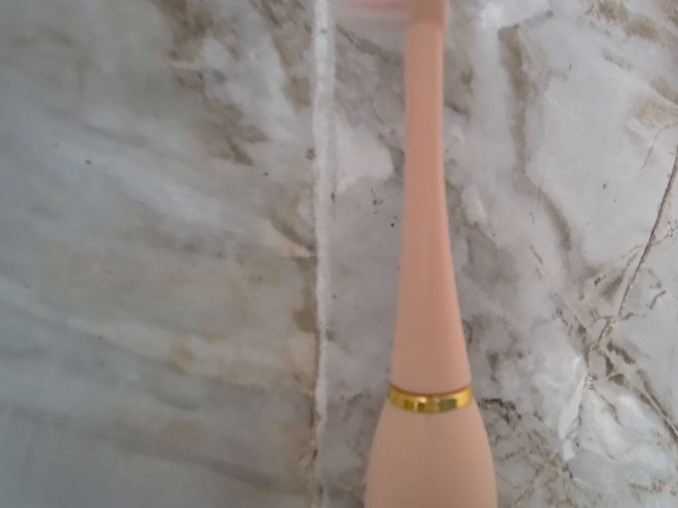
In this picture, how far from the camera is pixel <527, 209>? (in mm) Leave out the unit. 144
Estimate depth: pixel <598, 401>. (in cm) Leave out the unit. 15.3
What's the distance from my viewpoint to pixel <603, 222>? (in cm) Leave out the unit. 15.5
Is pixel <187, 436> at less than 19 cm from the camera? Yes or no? Yes.
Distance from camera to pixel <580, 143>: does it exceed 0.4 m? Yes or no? No.
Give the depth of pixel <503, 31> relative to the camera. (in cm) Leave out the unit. 14.3
